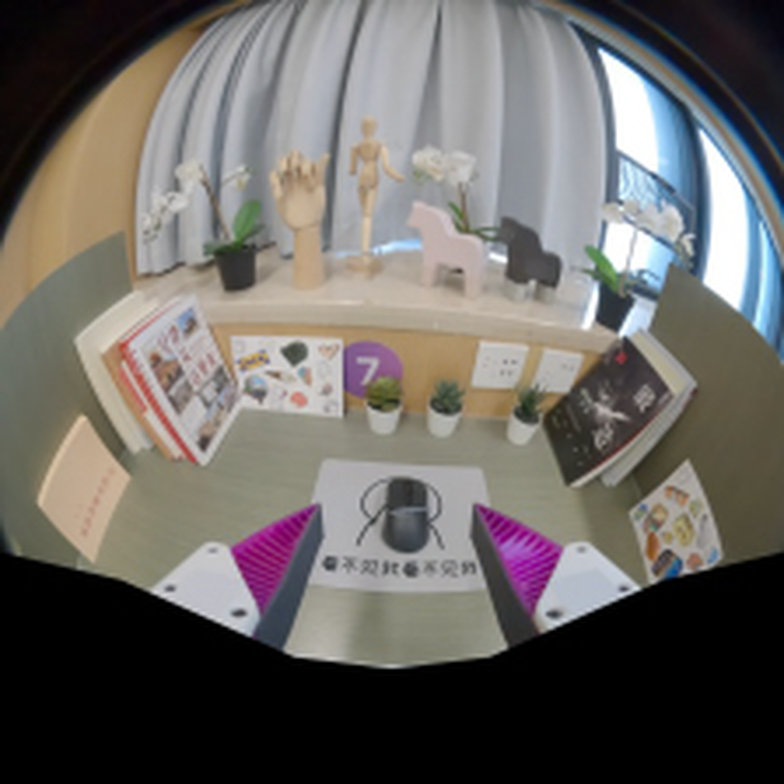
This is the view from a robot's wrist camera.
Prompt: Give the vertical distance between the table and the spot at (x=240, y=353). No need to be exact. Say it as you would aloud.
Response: eleven centimetres

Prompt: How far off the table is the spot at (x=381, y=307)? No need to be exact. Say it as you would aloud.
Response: twenty centimetres

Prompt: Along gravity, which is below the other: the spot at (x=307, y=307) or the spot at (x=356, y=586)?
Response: the spot at (x=356, y=586)

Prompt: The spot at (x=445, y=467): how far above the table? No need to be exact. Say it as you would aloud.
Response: zero centimetres

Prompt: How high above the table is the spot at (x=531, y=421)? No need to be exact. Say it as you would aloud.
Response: four centimetres

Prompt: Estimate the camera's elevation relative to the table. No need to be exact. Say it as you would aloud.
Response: thirty-eight centimetres

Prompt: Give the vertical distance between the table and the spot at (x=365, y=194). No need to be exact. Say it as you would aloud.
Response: thirty-seven centimetres

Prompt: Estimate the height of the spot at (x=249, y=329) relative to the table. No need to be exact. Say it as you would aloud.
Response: sixteen centimetres

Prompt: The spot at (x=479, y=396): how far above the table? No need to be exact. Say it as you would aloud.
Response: five centimetres

